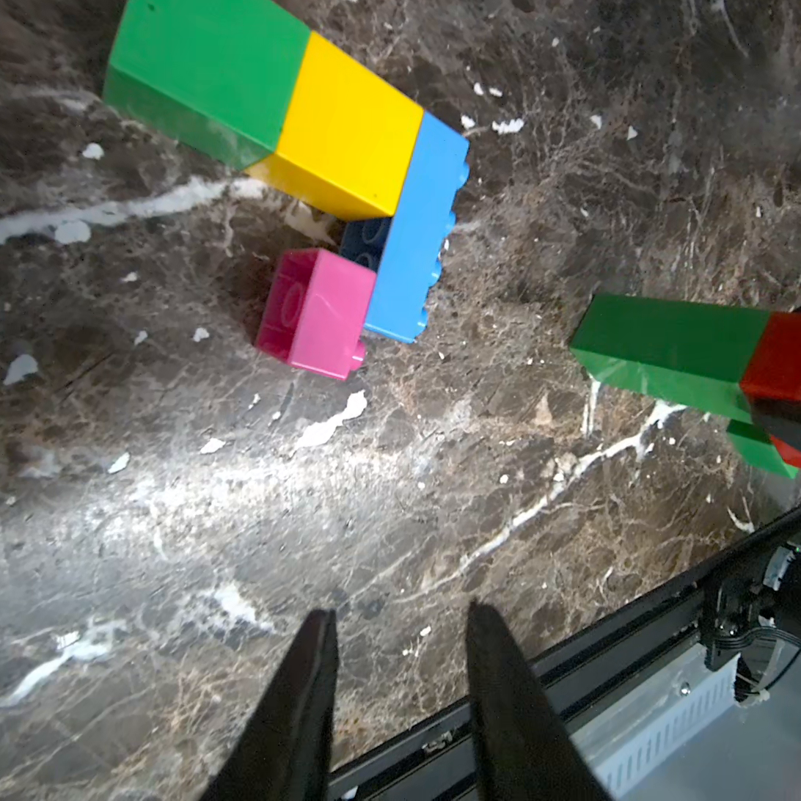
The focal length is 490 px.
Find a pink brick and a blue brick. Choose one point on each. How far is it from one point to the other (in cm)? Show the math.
Pink brick: pixel (321, 292), depth: about 13.8 cm
Blue brick: pixel (409, 261), depth: about 15.2 cm
Difference across the image: about 2.7 cm
Depth difference = 15.2 - 13.8 = 1.4 cm
Distance = sqrt(difference across the image^2 + depth difference^2) = sqrt(2.7^2 + 1.4^2) = 3.0 cm
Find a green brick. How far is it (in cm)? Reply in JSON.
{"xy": [209, 47], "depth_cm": 11.5}
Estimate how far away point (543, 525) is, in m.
0.25
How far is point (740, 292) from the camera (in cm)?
33.4
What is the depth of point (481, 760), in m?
0.08
